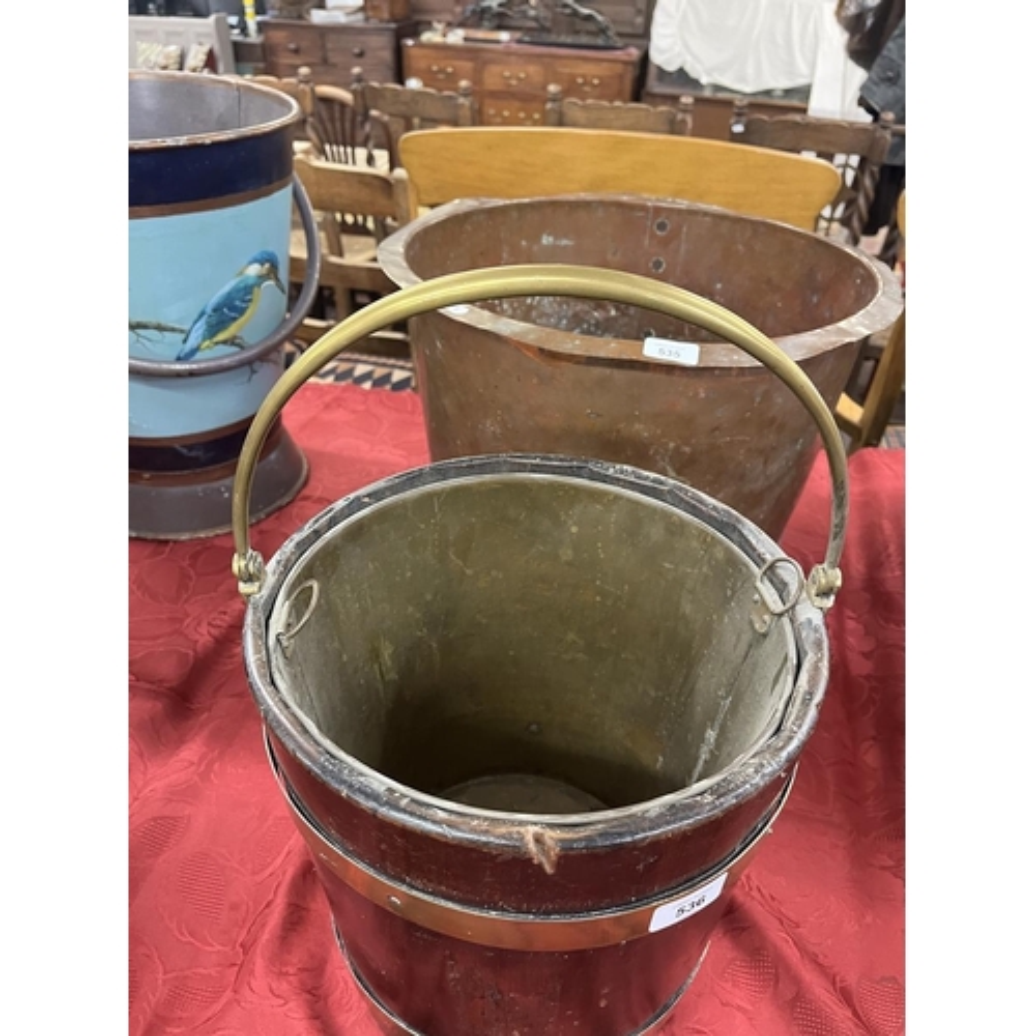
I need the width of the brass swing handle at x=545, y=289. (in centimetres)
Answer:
27.4 centimetres
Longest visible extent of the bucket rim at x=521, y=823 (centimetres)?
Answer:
29.5 centimetres
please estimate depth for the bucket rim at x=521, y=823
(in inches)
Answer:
23.4 inches
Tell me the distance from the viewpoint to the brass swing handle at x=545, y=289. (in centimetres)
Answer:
62.1 centimetres
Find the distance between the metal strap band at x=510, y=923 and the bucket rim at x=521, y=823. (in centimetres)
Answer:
7.0 centimetres
